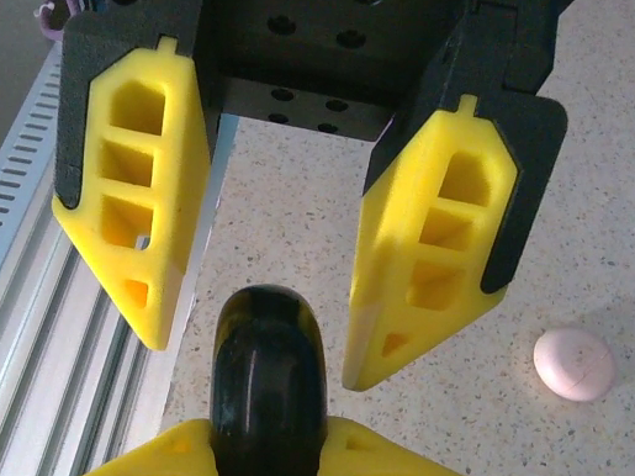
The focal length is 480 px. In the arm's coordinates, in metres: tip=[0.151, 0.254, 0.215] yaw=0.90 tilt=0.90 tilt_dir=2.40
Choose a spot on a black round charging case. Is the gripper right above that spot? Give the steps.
Black round charging case: at (263, 426)
Where the gripper would land: (269, 449)
Gap right in the image ≈ -0.003 m
Gap up in the image ≈ 0.002 m
Image right, in the arm's axes = (cos(yaw), sin(yaw)) = (cos(0.90), sin(0.90)) = (0.622, 0.783)
Image up, in the arm's axes = (-sin(yaw), cos(yaw)) = (-0.783, 0.622)
Move = gap right * image right + gap up * image up = -0.003 * (0.622, 0.783) + 0.002 * (-0.783, 0.622) = (-0.003, -0.001) m
New position = tip + move = (0.151, 0.254) + (-0.003, -0.001) = (0.148, 0.253) m
Distance to move = sqrt((-0.003)^2 + (-0.001)^2) = 0.003 m
Lined up (within 0.02 m)? 0.003 < 0.02, so yes
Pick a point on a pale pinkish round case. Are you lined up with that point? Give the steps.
Pale pinkish round case: at (573, 364)
Where the gripper would land: (269, 449)
Gap right in the image ≈ 0.209 m
Gap up in the image ≈ 0.064 m
Image right, in the arm's axes = (cos(yaw), sin(yaw)) = (cos(0.90), sin(0.90)) = (0.622, 0.783)
Image up, in the arm's axes = (-sin(yaw), cos(yaw)) = (-0.783, 0.622)
Move = gap right * image right + gap up * image up = 0.209 * (0.622, 0.783) + 0.064 * (-0.783, 0.622) = (0.080, 0.203) m
New position = tip + move = (0.151, 0.254) + (0.080, 0.203) = (0.231, 0.457) m
Distance to move = sqrt(0.080^2 + 0.203^2) = 0.218 m
Lined up (within 0.02 m)? 0.218 >= 0.02, so no
